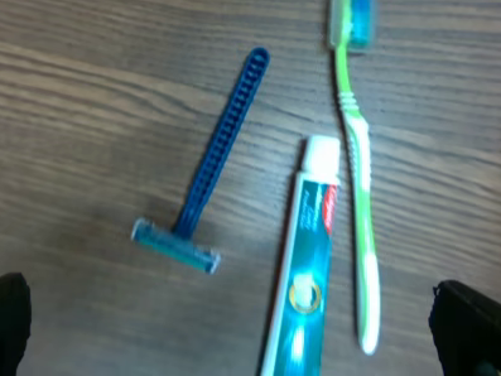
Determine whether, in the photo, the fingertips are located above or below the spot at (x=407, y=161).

In the photo, the fingertips are below the spot at (x=407, y=161).

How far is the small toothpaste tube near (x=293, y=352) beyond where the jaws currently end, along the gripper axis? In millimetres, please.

That'd be 59 mm.

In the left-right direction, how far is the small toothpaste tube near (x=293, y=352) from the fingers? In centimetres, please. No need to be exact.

Approximately 3 cm to the right.

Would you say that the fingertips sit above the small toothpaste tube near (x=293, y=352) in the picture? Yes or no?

Yes.

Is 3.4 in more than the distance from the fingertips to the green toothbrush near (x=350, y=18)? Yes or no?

No

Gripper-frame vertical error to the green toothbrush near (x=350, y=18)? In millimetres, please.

It's 41 mm up.

